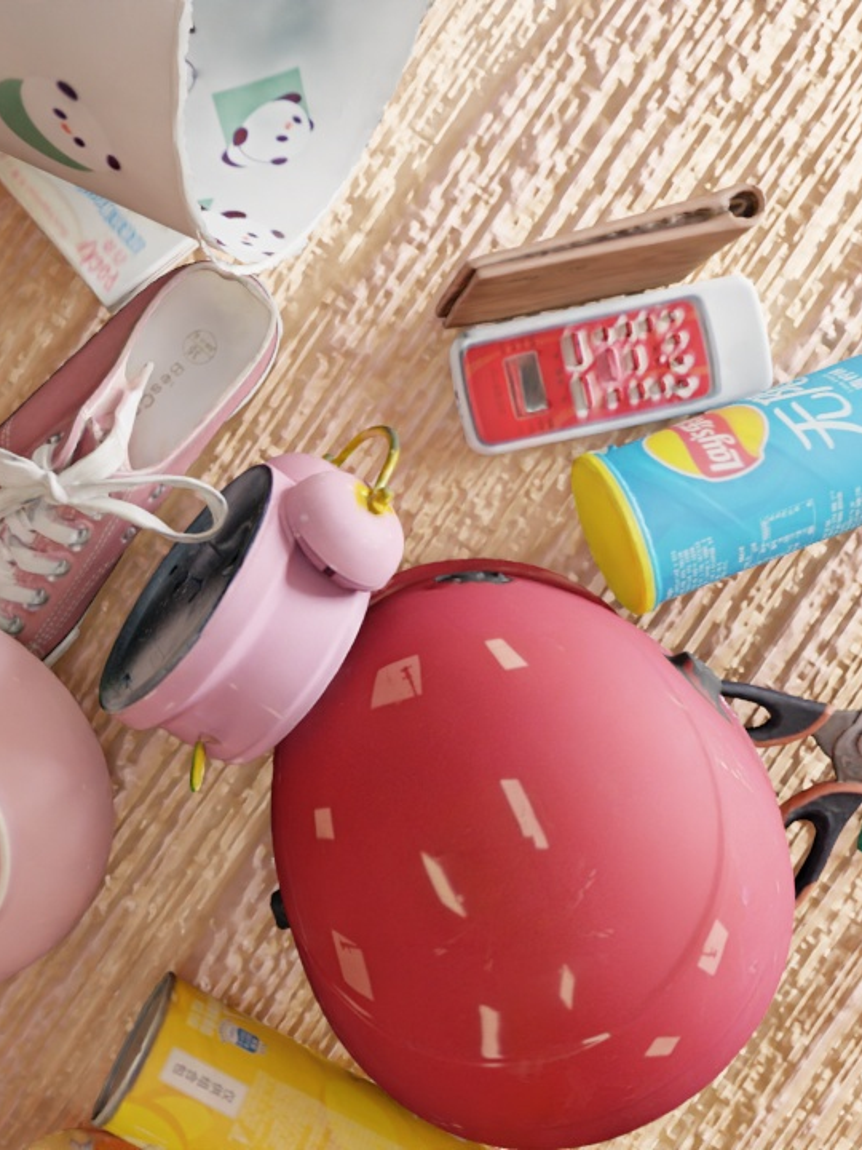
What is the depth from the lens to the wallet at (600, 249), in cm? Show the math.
Opposite edges: (435, 309), (757, 219)
Physical span across the line of sight: about 13.4 cm
Apparent span = sqrt((757 - 435)^2 + (309 - 219)^2) = 334 px
Focal length: about 1460 px
Depth = focal length * physical span / apparent span = 1460 * 13.4 / 334 = 58.6 cm
